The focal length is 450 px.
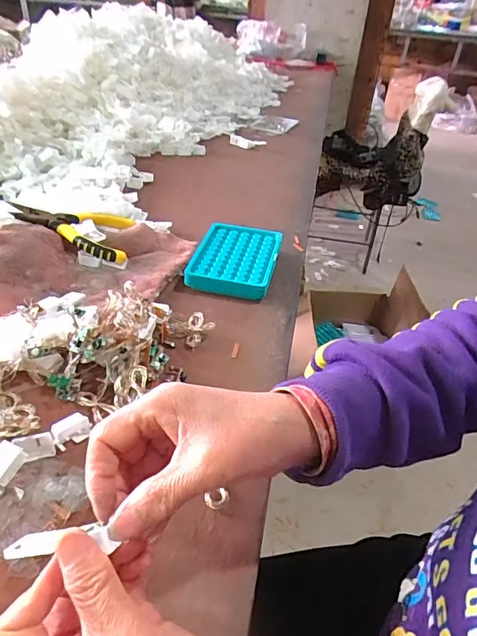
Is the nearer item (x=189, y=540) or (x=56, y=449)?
(x=189, y=540)

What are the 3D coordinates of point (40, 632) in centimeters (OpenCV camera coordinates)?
(-9.0, 14.3, 20.4)

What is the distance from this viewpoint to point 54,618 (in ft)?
0.736

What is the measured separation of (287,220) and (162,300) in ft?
1.066

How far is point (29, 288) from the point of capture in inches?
18.02

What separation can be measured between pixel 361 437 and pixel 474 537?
7.5 cm

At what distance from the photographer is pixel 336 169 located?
5.646ft

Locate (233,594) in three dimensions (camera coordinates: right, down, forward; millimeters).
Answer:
(-3, 163, 265)

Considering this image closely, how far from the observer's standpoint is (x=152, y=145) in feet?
2.908

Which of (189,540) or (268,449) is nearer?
(268,449)

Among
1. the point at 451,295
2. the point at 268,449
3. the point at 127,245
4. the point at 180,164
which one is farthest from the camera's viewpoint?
the point at 451,295

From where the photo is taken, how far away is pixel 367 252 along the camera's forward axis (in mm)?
2000

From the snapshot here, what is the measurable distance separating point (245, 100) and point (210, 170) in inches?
20.32

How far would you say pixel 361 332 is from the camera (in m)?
1.544

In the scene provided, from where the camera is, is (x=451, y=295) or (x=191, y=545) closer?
(x=191, y=545)

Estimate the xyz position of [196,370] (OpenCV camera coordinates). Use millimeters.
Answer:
(-39, 49, 423)

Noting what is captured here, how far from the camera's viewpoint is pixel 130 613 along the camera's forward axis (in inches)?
7.78

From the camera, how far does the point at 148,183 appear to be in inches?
30.46

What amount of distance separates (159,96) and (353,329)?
955 millimetres

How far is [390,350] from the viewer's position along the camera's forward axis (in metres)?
0.298

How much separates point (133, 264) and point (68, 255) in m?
0.075

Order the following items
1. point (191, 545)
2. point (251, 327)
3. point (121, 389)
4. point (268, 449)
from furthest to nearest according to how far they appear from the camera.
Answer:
point (251, 327) → point (121, 389) → point (191, 545) → point (268, 449)

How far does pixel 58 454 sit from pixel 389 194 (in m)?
1.696
